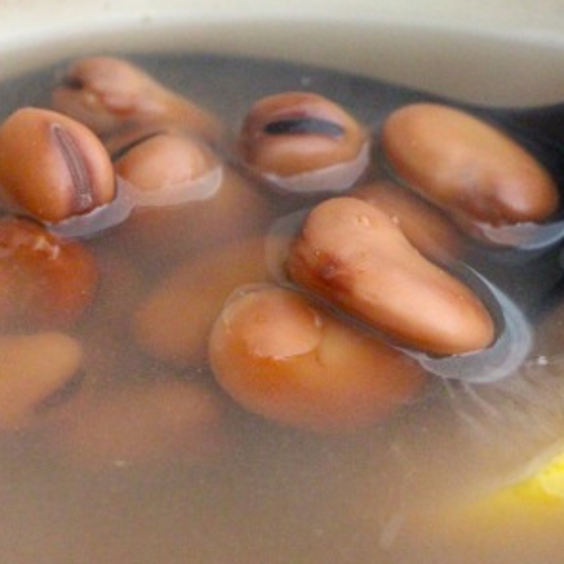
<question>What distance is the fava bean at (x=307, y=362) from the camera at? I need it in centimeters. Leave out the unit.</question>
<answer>24.6</answer>
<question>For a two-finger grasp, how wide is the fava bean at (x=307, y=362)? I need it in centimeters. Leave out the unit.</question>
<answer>1.5</answer>
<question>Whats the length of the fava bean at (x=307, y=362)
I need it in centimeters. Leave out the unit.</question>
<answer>2.6</answer>
